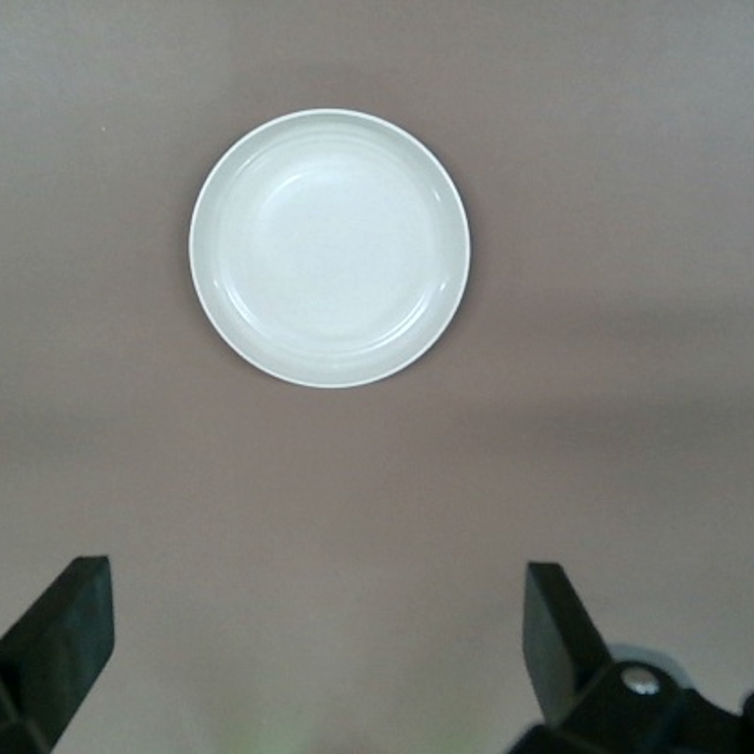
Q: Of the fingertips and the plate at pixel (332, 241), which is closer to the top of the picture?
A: The plate at pixel (332, 241) is closer to the top edge than the fingertips.
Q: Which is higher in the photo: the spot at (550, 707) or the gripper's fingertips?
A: In the photo, the gripper's fingertips appear higher than the spot at (550, 707).
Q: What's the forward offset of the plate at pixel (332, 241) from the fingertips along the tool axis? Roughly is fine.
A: 360 millimetres ahead.
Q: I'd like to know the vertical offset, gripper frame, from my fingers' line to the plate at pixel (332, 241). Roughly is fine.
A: Around 77 millimetres up, I think.
